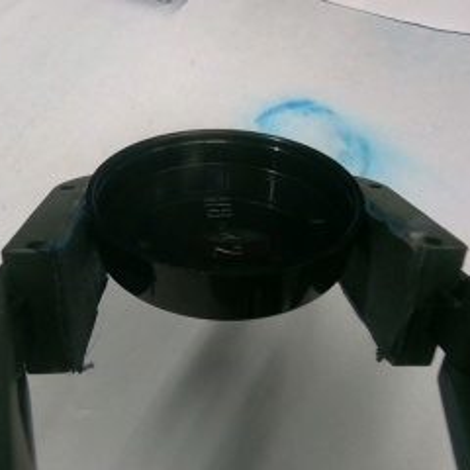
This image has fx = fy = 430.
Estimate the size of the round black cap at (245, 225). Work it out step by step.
Physical size: about 5.1 cm
Edges: (89, 225), (361, 225)
Size in pixels = 361 - 89 = 272 px
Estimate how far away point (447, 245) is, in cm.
6.8
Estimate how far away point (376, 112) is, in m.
0.169
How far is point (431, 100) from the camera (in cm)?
16.9
